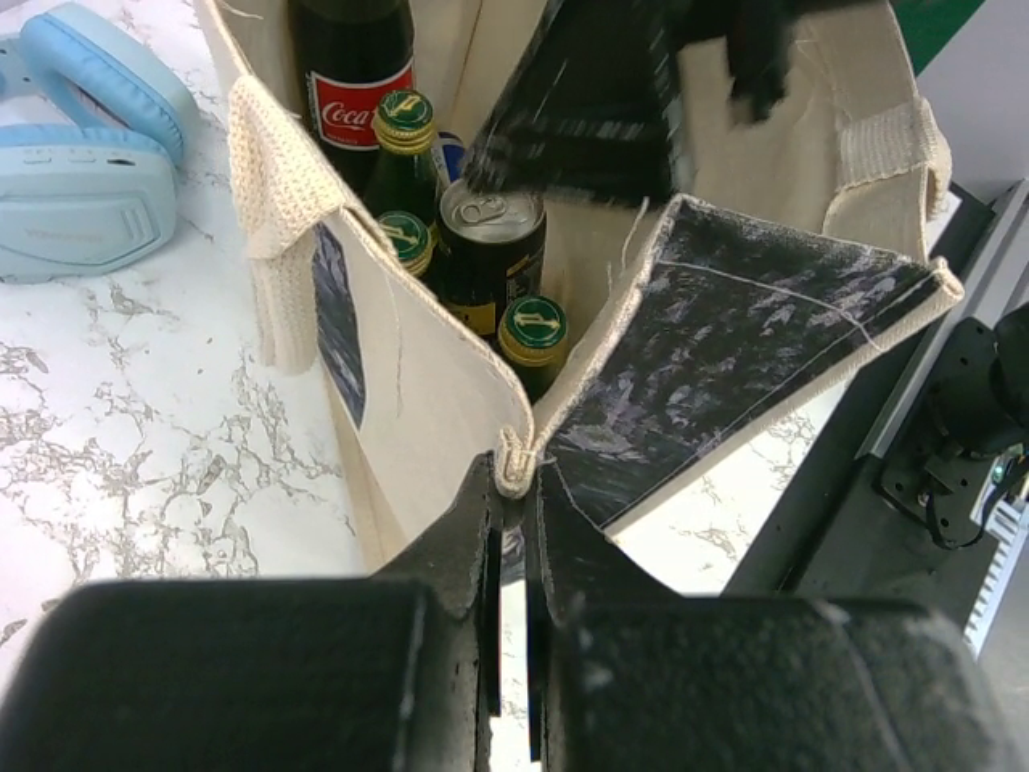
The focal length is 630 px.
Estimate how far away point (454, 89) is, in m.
0.424
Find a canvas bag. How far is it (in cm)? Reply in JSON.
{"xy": [848, 161], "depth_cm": 20.6}
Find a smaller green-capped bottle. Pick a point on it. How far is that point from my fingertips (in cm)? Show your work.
Where the fingertips would meet: pixel (516, 467), depth ≈ 14.9 cm
Smaller green-capped bottle: pixel (405, 229), depth ≈ 26.2 cm
Ahead = object depth - fingertip depth = 26.2 - 14.9 = 11.3 cm
Right of the fingertips ≈ -4.8 cm
Down from the fingertips ≈ -8.5 cm
Total distance = √(ahead² + right² + down²) = √(11.3² + (-4.8)² + (-8.5)²) = 14.9 cm
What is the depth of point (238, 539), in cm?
37.9
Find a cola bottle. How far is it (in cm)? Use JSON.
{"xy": [351, 44], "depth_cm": 29.5}
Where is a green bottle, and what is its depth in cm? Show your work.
Pixel: (405, 177)
Opposite edges: (374, 166), (434, 168)
Size in the image = √((434 - 374)² + (168 - 166)²) = 60 px
Real size ≈ 2.9 cm
Depth = focal length × real size / size in the image = 630 × 2.9 / 60 = 30.4 cm
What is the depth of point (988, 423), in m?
0.446
